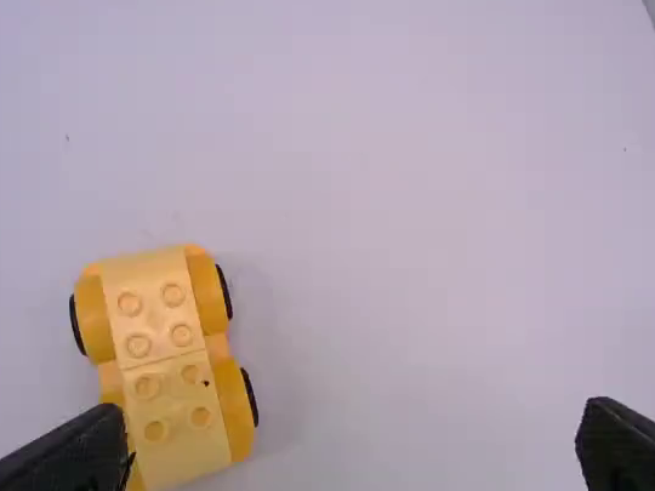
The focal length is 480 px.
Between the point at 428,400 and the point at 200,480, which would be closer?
the point at 200,480

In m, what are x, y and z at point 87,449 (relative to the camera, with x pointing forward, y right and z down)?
(0.084, -0.042, 0.035)

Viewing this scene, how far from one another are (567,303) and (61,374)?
27.3 cm

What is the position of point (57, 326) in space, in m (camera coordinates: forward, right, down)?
(0.210, -0.117, 0.035)

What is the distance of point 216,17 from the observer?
271mm

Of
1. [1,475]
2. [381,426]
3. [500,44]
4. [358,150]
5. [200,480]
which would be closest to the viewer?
[1,475]

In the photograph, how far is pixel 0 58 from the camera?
234mm

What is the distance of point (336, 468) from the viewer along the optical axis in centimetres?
22.4

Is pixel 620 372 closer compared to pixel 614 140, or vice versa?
pixel 620 372

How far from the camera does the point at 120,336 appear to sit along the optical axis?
17.9 centimetres

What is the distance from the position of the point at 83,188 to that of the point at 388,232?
6.07 inches

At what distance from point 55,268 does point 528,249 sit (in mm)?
255

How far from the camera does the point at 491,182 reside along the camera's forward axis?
293mm

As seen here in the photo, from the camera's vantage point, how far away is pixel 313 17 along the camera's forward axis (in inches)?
11.39

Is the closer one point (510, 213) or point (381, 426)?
point (381, 426)

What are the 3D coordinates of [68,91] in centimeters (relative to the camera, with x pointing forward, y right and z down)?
(23.9, -12.6, -7.5)

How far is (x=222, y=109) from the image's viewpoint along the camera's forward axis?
0.845ft

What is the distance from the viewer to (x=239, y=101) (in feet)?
0.858

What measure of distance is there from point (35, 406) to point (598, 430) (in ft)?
0.686

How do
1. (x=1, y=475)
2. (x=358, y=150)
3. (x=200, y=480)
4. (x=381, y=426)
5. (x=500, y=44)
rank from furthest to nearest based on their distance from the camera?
(x=500, y=44)
(x=358, y=150)
(x=381, y=426)
(x=200, y=480)
(x=1, y=475)

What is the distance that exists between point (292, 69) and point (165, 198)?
10.5 cm

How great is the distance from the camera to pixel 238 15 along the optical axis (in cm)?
27.6
